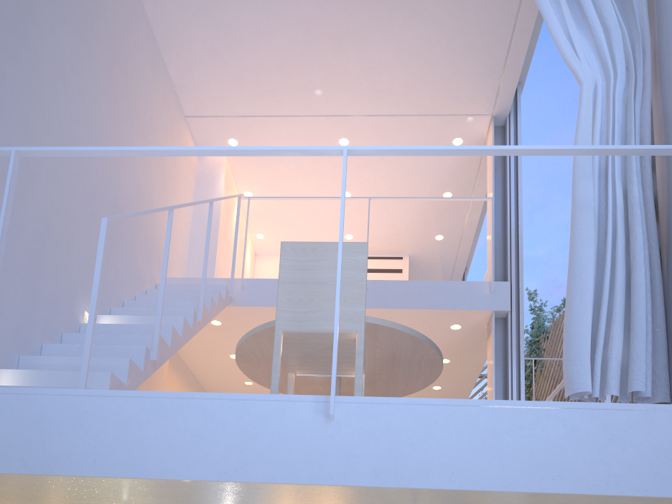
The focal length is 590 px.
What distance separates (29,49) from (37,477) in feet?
5.45

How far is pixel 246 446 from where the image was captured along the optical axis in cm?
101

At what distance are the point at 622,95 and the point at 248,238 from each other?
138 inches

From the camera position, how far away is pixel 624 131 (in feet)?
4.88

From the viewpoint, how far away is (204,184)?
406cm

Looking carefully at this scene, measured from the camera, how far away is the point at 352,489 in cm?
98

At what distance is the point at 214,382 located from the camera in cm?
424

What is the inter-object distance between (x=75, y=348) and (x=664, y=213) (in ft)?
5.78

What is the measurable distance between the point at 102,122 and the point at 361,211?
211cm

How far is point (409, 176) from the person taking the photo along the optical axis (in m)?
4.26

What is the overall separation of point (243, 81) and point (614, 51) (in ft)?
8.09

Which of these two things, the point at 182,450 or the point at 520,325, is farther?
the point at 520,325

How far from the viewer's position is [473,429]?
3.29 feet

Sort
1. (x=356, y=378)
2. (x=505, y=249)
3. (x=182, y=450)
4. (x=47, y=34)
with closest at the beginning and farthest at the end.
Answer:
(x=182, y=450), (x=356, y=378), (x=47, y=34), (x=505, y=249)

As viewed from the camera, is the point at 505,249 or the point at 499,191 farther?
the point at 499,191

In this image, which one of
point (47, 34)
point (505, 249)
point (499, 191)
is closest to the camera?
point (47, 34)

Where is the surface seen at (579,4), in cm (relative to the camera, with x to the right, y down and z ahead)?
(55, -52, 167)

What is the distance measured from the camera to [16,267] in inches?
78.7

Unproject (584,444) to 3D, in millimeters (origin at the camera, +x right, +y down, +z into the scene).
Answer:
(430, 311, 977)

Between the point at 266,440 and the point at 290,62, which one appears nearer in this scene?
the point at 266,440

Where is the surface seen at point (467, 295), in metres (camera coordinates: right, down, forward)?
(0.68, 0.22, 3.24)

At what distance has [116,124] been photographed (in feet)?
9.64

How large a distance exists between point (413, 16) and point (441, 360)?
214 centimetres
